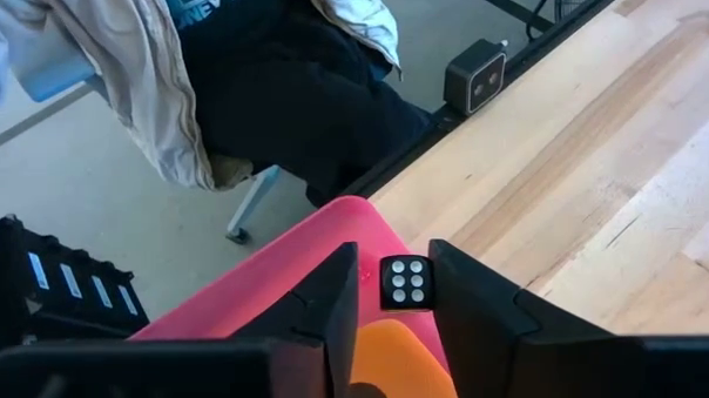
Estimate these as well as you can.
Query: Relative to the gripper, where exactly is the orange die seen at column 390, row 364: left/right, above/below, ahead/behind in centimetres? Answer in JSON. Use signs: + is left and up and forward.
Result: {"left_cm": 0.3, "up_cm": -3.5, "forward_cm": -0.3}
Query: How far are the pincers' tips from the dark-looking die seen at column 407, row 282 in centimetres? Answer in JSON.
Result: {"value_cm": 1.1}
